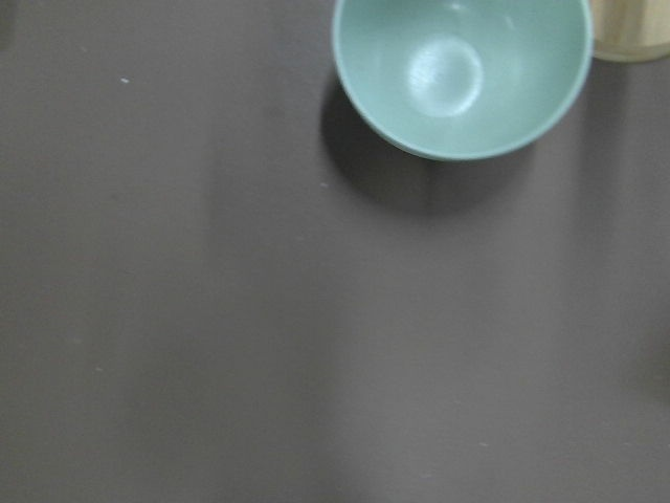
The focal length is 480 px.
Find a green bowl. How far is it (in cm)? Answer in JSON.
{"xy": [456, 79], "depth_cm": 30.4}
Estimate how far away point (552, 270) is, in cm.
30.1
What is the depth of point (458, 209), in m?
0.304
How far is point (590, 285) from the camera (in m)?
0.300
